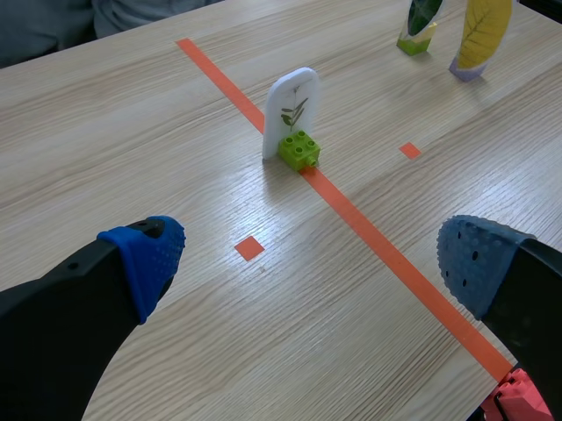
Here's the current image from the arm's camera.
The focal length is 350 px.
With a horizontal ruler's zero at the left edge of the photo, which has the larger reading, the green brick at (299, 151) or the yellow leaf at (486, 19)?
Answer: the yellow leaf
Going sideways from the right border of the picture to the yellow leaf at (486, 19), would the path cross the green brick at (299, 151)'s horizontal position?
Answer: no
If the arm reached for the image centre instead of the green leaf at (424, 15), which way would it need to shift to reach the green leaf at (424, 15), left or right?
Answer: right
